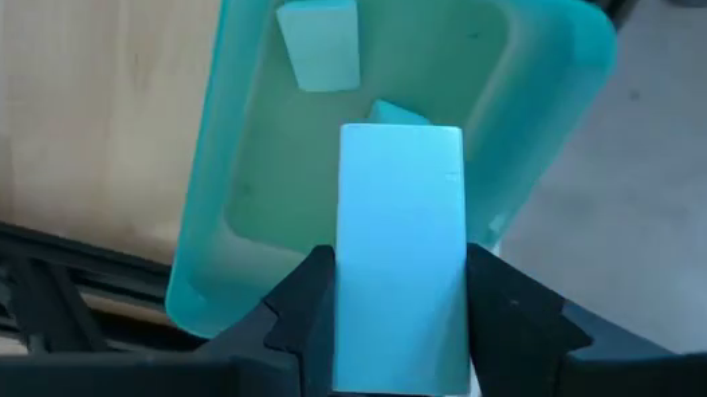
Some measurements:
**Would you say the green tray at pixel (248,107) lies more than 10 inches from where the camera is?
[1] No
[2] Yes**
1

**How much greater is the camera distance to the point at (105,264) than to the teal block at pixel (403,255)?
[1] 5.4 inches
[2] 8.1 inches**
1

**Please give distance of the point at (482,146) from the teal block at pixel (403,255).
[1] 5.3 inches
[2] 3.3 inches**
1

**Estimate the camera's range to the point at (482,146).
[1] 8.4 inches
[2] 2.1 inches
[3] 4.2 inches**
1

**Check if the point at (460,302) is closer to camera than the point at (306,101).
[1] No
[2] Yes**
2

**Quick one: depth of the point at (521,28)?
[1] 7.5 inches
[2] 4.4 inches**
1

